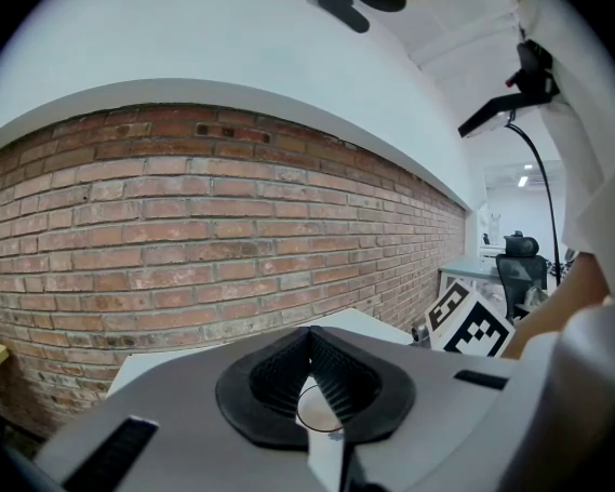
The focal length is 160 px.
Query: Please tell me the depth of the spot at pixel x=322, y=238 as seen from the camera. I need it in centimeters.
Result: It's about 57.3 cm away.
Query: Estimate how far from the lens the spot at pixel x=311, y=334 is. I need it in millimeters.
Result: Maybe 95 mm.
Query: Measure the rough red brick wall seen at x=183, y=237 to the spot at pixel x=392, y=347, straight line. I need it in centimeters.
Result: About 46.9 cm apart.
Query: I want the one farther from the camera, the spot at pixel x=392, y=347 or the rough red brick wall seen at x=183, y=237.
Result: The rough red brick wall seen at x=183, y=237 is the more distant one.
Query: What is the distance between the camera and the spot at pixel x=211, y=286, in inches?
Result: Estimated at 15.7 in.
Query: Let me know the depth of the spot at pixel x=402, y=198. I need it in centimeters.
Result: That's 84.3 cm.
